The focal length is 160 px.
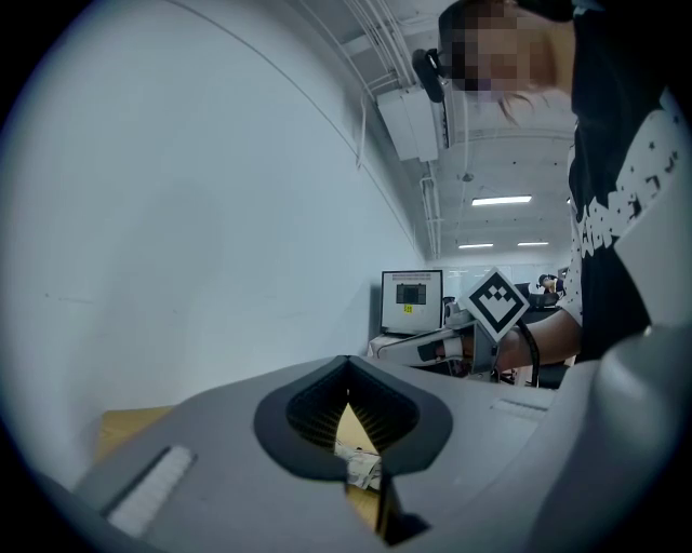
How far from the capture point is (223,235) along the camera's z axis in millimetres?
388

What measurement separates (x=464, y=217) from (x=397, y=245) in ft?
12.237

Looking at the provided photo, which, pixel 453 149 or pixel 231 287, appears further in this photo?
pixel 453 149

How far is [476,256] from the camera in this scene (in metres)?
4.794

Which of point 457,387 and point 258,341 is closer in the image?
point 457,387

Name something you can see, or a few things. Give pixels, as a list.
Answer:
- umbrella [362, 467]

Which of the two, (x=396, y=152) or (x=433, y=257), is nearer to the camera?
(x=396, y=152)

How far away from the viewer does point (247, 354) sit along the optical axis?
0.426 metres

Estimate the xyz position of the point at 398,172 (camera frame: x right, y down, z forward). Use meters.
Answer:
(0.990, -1.879, 2.612)

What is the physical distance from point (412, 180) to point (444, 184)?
34.46 inches

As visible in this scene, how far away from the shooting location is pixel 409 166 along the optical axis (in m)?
2.569

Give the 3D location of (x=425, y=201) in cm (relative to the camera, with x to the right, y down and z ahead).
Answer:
(146.9, -133.0, 262.6)

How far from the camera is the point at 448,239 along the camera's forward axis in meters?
5.158

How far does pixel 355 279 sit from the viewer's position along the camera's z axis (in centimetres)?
103.3

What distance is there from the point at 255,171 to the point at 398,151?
2049 millimetres

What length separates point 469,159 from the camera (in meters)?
2.243

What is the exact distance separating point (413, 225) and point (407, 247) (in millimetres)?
1330

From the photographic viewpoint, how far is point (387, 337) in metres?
1.072
